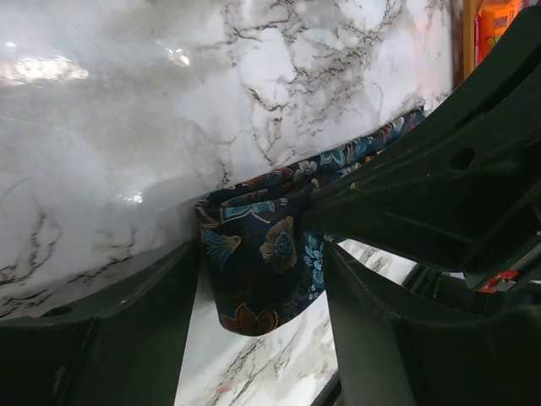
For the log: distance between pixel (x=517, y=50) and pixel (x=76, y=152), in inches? 6.0 inches
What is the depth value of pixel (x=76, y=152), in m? 0.110 metres
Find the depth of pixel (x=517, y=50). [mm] 109 millimetres
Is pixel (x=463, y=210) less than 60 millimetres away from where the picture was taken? no
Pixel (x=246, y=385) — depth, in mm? 201 millimetres
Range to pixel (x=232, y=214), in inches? 5.3 inches
